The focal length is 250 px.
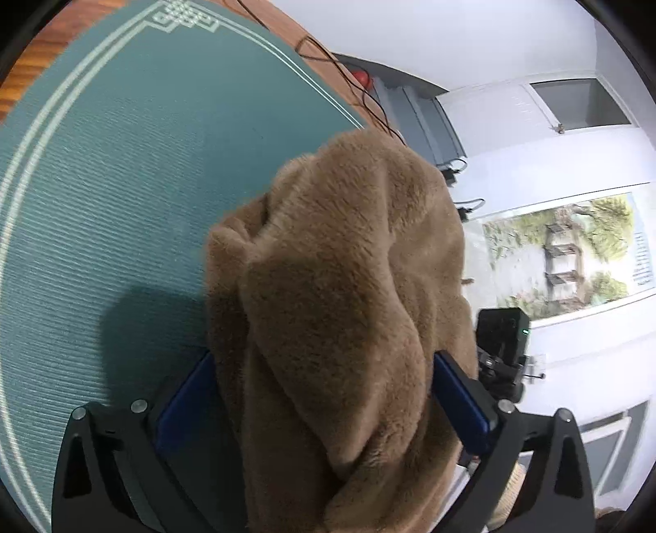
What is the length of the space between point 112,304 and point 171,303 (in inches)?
1.07

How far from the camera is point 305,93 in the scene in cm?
21.5

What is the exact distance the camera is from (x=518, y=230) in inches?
46.41

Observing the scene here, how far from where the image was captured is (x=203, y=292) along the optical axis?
4.24 inches

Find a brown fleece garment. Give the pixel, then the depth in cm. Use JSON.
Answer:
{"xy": [349, 267], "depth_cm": 7.1}

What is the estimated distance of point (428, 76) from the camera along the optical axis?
139.6 cm

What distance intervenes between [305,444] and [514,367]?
308 mm

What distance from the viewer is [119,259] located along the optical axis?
0.077 meters

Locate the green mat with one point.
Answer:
[102, 184]

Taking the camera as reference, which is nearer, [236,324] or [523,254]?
[236,324]

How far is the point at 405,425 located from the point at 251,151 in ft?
0.557

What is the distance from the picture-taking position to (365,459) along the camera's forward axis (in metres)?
0.074

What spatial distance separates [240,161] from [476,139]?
1970 mm

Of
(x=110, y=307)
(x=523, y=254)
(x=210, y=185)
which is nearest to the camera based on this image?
(x=110, y=307)

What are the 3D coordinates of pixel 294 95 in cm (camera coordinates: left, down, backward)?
(2.8, -18.1, -19.9)

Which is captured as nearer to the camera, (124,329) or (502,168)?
(124,329)

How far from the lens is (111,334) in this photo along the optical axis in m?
0.069

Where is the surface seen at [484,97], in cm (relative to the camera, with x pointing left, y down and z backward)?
(-130.5, -147.8, -132.6)

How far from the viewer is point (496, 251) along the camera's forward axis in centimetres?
126.2
